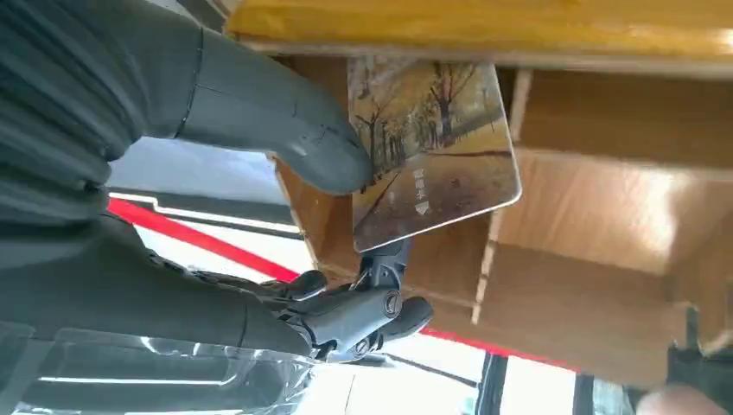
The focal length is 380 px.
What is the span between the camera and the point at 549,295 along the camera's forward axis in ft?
0.780

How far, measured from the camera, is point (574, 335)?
223 millimetres

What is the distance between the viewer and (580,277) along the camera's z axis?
234 millimetres

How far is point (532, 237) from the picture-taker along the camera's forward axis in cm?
24.2

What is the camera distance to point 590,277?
23.1cm

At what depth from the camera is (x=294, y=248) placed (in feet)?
11.484

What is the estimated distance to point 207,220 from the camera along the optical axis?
13.574 feet

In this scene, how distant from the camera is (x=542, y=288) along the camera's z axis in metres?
0.241

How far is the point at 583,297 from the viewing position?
22.9 cm
